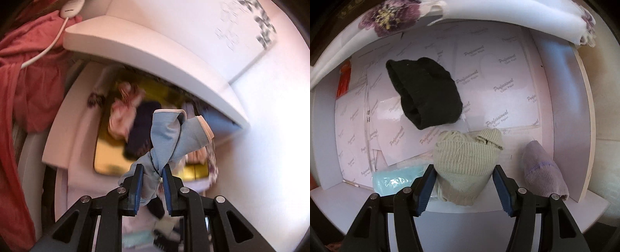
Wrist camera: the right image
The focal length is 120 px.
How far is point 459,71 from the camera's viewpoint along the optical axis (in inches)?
6.09

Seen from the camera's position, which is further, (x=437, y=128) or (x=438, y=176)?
(x=437, y=128)

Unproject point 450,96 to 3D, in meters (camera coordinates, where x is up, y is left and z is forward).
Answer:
(0.039, 0.014, 0.119)

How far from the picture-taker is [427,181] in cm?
8.5

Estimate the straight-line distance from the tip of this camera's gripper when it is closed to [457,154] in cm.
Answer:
4.0

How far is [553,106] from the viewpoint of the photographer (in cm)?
15.1

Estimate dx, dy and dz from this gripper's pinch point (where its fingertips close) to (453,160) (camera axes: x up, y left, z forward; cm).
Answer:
(1.5, 1.0, -3.5)

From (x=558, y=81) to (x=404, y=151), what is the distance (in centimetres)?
25.7

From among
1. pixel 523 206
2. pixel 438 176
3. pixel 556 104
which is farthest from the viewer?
pixel 556 104

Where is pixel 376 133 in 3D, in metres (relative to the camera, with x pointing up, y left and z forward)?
(0.000, 0.146, 0.160)

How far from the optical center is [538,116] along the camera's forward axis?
15.4cm

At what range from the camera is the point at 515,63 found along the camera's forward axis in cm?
15.2

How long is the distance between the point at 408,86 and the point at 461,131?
87mm

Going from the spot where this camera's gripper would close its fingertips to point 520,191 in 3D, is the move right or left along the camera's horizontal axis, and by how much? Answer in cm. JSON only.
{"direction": "right", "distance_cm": 3.9}

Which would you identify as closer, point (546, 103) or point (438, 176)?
point (438, 176)

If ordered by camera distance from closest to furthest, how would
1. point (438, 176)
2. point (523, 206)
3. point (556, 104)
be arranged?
point (523, 206), point (438, 176), point (556, 104)

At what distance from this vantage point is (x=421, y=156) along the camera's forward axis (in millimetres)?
161

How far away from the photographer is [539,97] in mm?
153

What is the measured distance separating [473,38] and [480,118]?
13.9 cm

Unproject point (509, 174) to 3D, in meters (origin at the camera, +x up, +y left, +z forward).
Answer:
(-0.059, -0.066, 0.159)

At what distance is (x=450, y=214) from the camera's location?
15.9 centimetres

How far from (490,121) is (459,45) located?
13.1 cm

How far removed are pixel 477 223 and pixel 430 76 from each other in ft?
0.718

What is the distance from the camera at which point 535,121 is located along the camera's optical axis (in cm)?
15.5

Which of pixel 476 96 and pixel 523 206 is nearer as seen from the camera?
pixel 523 206

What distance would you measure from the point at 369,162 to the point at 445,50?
23.4 centimetres

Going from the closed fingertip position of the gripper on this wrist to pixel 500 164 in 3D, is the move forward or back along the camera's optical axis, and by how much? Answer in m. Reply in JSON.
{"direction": "forward", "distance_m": 0.030}
